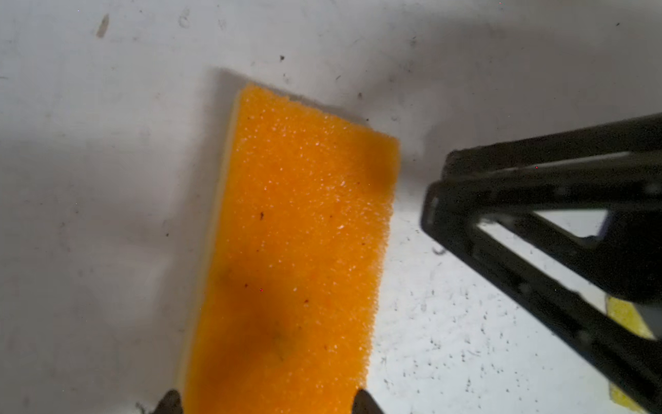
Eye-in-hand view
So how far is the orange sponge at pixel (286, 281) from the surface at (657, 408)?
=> 0.096 m
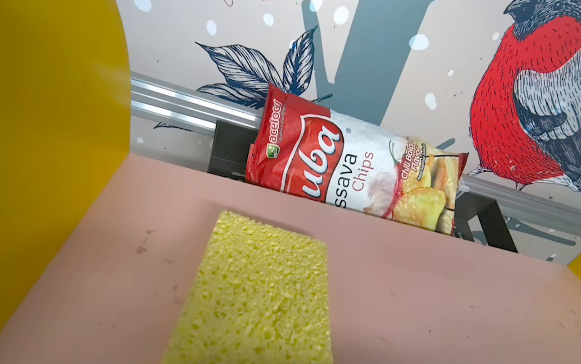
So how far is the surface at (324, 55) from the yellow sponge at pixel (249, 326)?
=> 0.322 m
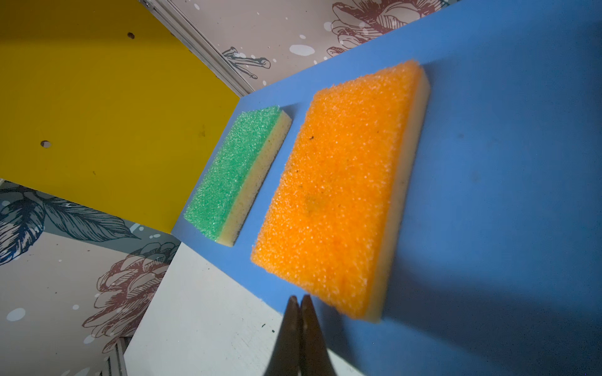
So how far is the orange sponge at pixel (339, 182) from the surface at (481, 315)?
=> 0.066 m
